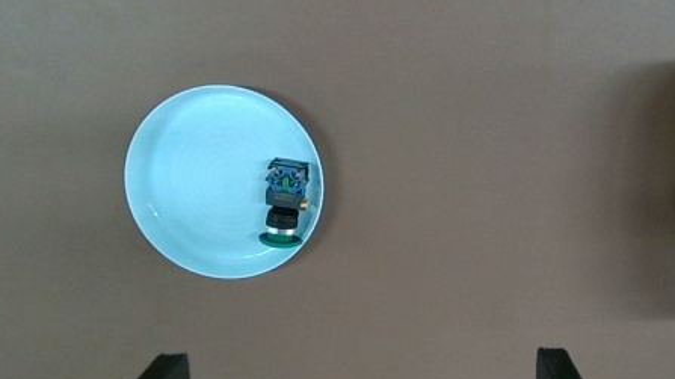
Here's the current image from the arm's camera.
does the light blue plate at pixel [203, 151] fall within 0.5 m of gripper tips yes
